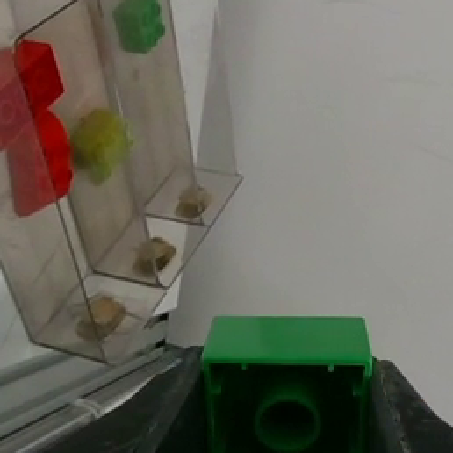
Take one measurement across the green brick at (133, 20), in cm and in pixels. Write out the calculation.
Real span ≈ 3.2 cm
Edge pixels: (115, 25), (161, 14)
Span in pixels = √((161 - 115)² + (25 - 14)²) = 47 px
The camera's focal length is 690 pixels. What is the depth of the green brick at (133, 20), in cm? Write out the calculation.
Distance = focal length × real span / span in pixels = 690 × 3.2 / 47 = 47.0 cm
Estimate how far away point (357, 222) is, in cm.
70.8
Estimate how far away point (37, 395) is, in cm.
53.4
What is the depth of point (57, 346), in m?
0.477
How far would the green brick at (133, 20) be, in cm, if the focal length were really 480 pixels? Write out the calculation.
Distance = focal length × real span / span in pixels = 480 × 3.2 / 47 = 32.7 cm
